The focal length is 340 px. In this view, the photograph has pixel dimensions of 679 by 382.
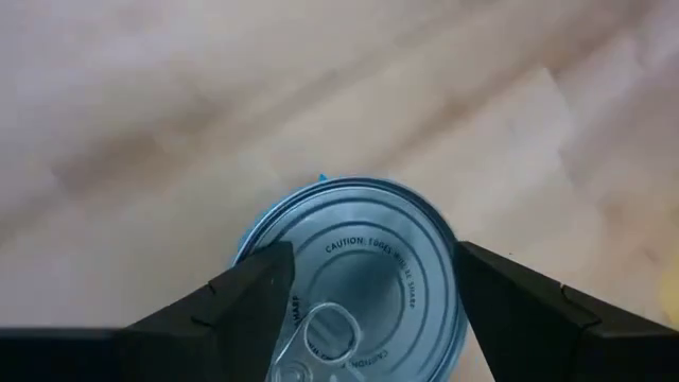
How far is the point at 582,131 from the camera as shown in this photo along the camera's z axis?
0.16 meters

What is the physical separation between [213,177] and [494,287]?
0.295ft

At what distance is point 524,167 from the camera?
0.15 meters

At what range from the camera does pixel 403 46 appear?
0.438 ft

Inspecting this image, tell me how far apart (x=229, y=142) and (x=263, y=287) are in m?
0.06

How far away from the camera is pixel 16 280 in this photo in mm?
99

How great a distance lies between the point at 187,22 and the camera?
11.1 cm

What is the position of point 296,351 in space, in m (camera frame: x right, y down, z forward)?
(-0.015, 0.050, 0.110)

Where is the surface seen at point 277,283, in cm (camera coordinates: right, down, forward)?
(-1.7, 2.4, 9.1)

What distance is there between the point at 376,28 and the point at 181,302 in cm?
11.5

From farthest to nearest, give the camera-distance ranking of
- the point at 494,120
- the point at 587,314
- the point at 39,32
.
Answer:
1. the point at 494,120
2. the point at 39,32
3. the point at 587,314

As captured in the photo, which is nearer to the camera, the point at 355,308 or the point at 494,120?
the point at 355,308

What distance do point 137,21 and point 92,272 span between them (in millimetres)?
79

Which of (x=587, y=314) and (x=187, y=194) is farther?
(x=187, y=194)

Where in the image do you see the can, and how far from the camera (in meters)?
[355, 270], 0.112 meters

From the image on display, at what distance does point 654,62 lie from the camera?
17.4cm

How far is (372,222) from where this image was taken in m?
0.11

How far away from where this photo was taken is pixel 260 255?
3.61 inches
